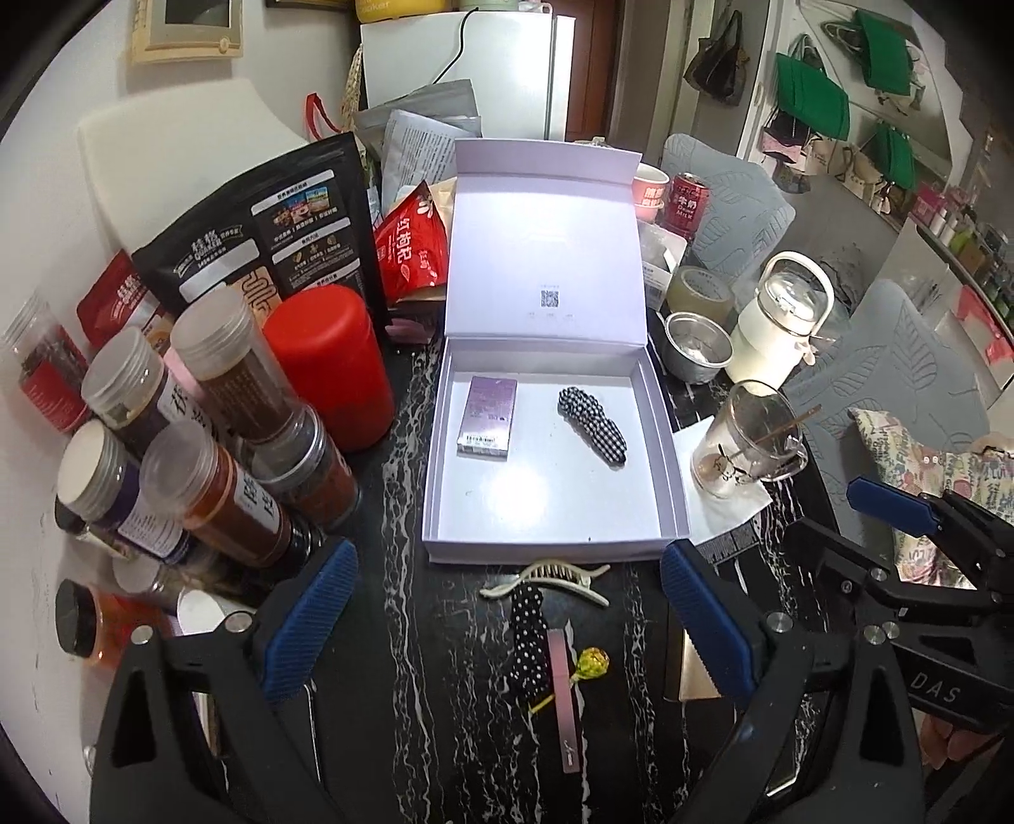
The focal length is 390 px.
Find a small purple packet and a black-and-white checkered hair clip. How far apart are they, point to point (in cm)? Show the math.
Small purple packet: at (487, 416), depth ≈ 39.1 cm
Black-and-white checkered hair clip: at (591, 426), depth ≈ 38.2 cm
Difference across the image ≈ 10.5 cm
Depth difference = 39.1 - 38.2 = 0.9 cm
Total distance = √(difference across the image² + depth difference²) = √(10.5² + 0.9²) = 10.5 cm
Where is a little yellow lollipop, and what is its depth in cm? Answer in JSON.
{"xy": [587, 666], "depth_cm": 26.0}
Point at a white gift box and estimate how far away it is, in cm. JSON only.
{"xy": [672, 457], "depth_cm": 33.4}
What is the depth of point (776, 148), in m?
1.087
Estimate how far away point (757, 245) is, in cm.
50.6
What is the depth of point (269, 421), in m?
0.238
